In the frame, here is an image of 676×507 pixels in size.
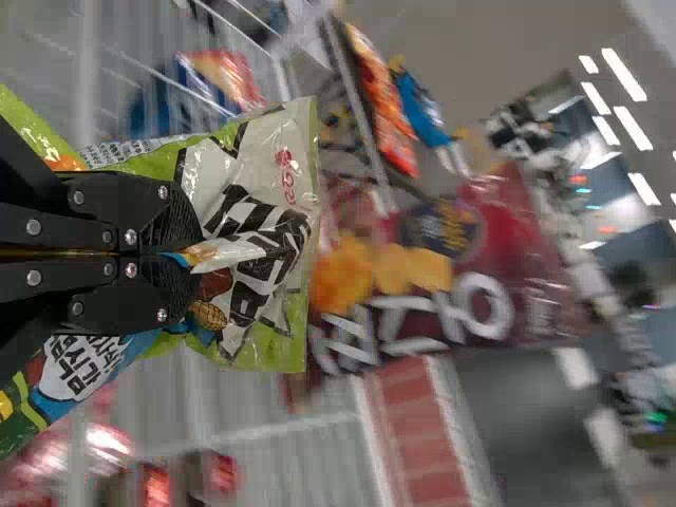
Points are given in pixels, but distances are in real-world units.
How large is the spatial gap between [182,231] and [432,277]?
0.211 metres

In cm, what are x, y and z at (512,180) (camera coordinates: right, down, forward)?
(14.1, -5.9, 34.3)

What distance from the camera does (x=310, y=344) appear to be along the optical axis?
34.5 cm

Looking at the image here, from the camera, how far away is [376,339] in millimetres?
326

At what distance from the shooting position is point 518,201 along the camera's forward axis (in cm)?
33.4

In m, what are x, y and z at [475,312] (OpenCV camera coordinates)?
(0.100, 0.046, 0.312)

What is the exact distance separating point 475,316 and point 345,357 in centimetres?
10.6

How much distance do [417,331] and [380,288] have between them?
4.4 cm

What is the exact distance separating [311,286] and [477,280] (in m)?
0.138

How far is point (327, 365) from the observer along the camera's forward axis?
1.108 feet

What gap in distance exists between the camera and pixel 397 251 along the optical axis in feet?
1.113

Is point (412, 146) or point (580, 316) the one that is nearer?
point (580, 316)

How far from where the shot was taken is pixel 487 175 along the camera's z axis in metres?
0.352

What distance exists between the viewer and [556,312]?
1.000 feet

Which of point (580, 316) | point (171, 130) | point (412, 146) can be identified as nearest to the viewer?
point (580, 316)

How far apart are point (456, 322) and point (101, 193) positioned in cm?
25.7

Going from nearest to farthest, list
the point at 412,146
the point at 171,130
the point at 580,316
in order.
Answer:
the point at 580,316, the point at 171,130, the point at 412,146

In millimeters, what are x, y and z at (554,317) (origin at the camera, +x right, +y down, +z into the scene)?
(155, 49, 304)

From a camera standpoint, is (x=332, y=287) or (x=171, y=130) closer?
(x=332, y=287)

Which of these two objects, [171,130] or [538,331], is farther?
[171,130]

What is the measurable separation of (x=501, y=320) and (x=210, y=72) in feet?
1.445

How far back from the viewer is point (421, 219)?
0.345 m

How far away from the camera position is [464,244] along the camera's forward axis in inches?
12.90
